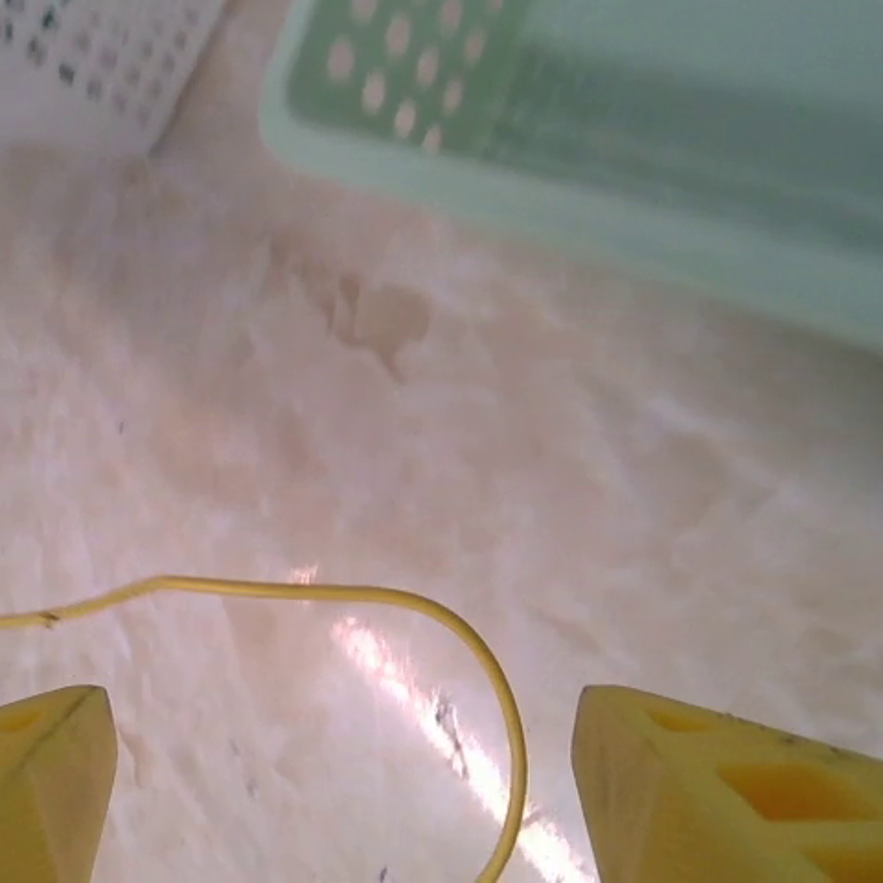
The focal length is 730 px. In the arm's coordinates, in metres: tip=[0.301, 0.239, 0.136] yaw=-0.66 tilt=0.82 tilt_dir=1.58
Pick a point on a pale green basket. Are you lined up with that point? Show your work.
Pale green basket: pixel (727, 148)
Where the gripper would land, going straight down: (592, 638)
Gap right in the picture ≈ 0.044 m
Gap up in the picture ≈ 0.126 m
Picture right, in the arm's axes = (cos(yaw), sin(yaw)) = (cos(-0.66), sin(-0.66)) = (0.790, -0.613)
Picture up, in the arm's axes = (-sin(yaw), cos(yaw)) = (0.613, 0.790)
Move = gap right × picture right + gap up × picture up = 0.044 × (0.790, -0.613) + 0.126 × (0.613, 0.790) = (0.112, 0.073) m
New position = tip + move = (0.301, 0.239) + (0.112, 0.073) = (0.413, 0.312) m
Distance to move = √(0.112² + 0.073²) = 0.134 m
Lined up (within 0.02 m)? 0.134 ≥ 0.02, so no
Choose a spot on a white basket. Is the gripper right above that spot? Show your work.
White basket: pixel (85, 74)
Where the gripper would land, going straight down: (592, 638)
Gap right in the picture ≈ -0.142 m
Gap up in the picture ≈ 0.186 m
Picture right, in the arm's axes = (cos(yaw), sin(yaw)) = (cos(-0.66), sin(-0.66)) = (0.790, -0.613)
Picture up, in the arm's axes = (-sin(yaw), cos(yaw)) = (0.613, 0.790)
Move = gap right × picture right + gap up × picture up = -0.142 × (0.790, -0.613) + 0.186 × (0.613, 0.790) = (0.002, 0.234) m
New position = tip + move = (0.301, 0.239) + (0.002, 0.234) = (0.303, 0.473) m
Distance to move = √(0.002² + 0.234²) = 0.234 m
Lined up (within 0.02 m)? 0.234 ≥ 0.02, so no
